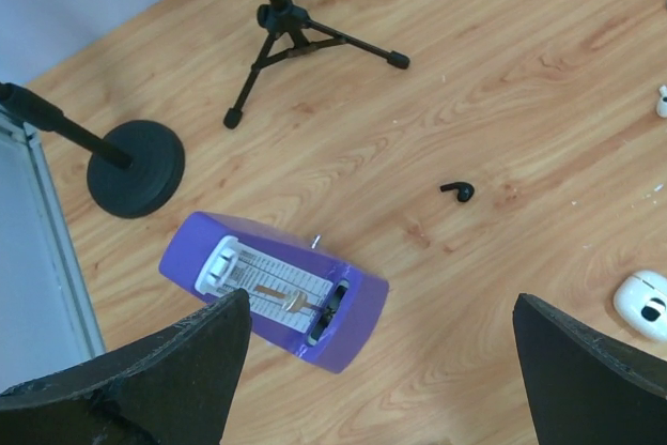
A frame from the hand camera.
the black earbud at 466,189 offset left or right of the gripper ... 7.3 centimetres right
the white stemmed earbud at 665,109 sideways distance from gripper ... 24.3 centimetres right
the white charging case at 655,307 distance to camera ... 34.8 centimetres
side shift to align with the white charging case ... 20.6 centimetres right
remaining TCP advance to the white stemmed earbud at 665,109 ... 26.4 centimetres
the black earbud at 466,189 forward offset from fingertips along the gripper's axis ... 22.0 centimetres
